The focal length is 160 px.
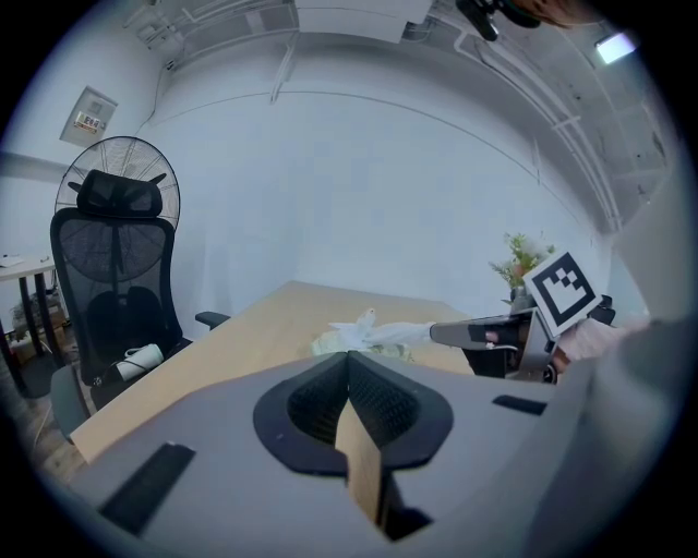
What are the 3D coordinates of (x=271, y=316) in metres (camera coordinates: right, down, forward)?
(-0.211, 0.111, 0.421)

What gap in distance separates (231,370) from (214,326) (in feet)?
1.510

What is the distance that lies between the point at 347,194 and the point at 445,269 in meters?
0.790

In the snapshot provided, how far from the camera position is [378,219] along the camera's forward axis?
36.92 inches

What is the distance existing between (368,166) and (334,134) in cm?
31.2

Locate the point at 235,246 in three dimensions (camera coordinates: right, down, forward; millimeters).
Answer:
(-710, -185, 911)

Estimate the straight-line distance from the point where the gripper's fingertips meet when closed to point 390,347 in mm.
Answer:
180

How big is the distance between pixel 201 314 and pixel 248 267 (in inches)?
17.76

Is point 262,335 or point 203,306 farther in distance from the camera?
point 203,306

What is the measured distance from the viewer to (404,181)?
2.999 feet

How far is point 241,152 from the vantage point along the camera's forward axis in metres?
0.827

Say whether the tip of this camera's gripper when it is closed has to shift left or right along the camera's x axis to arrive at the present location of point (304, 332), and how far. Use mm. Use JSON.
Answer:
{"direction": "left", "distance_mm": 111}

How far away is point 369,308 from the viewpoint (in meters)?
0.662

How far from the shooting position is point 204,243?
2.927 feet

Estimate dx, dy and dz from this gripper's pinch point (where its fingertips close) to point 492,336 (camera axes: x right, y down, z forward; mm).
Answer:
(146, 11, 26)

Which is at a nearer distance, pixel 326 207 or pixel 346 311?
pixel 346 311

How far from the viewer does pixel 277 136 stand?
2.724 feet

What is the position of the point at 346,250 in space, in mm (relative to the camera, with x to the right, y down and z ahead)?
(-10, -153, 950)

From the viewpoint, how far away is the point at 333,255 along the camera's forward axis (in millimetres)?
950

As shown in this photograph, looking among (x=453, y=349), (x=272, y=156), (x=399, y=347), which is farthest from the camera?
(x=272, y=156)

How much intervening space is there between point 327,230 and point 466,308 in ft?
3.669

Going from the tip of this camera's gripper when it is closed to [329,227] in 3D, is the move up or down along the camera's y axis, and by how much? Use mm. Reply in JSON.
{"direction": "up", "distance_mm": 338}

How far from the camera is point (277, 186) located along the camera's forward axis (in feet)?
2.885

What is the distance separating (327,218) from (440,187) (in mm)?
769

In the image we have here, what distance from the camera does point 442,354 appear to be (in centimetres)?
35.9

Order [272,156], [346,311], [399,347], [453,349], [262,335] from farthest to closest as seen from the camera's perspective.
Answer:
1. [272,156]
2. [346,311]
3. [453,349]
4. [262,335]
5. [399,347]

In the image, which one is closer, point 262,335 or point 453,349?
point 262,335
